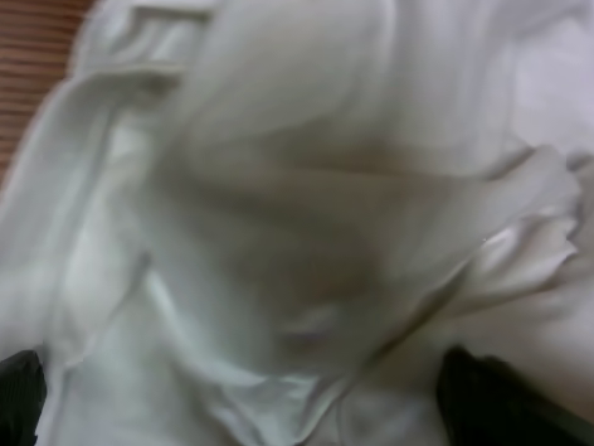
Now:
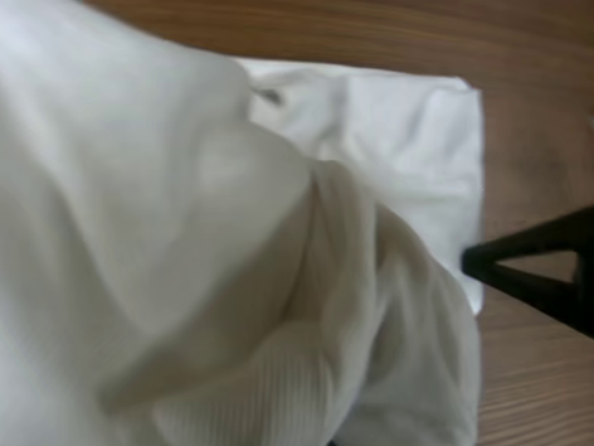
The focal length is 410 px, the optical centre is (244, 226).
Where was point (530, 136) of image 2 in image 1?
out of view
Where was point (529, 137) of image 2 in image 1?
out of view
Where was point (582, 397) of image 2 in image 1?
out of view
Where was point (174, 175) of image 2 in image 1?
[461, 74]
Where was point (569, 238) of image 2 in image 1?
moved
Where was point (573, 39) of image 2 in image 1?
out of view
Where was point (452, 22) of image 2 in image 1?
out of view
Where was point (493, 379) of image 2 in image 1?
out of view
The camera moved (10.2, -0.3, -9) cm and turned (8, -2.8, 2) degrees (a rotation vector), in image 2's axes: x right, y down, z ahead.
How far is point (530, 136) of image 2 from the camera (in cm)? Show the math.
Match in image 1: out of view, so can't triangulate
Estimated depth ~ 31.8 cm
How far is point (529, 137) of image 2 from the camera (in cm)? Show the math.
Match in image 1: out of view, so can't triangulate
Estimated depth ~ 31.8 cm
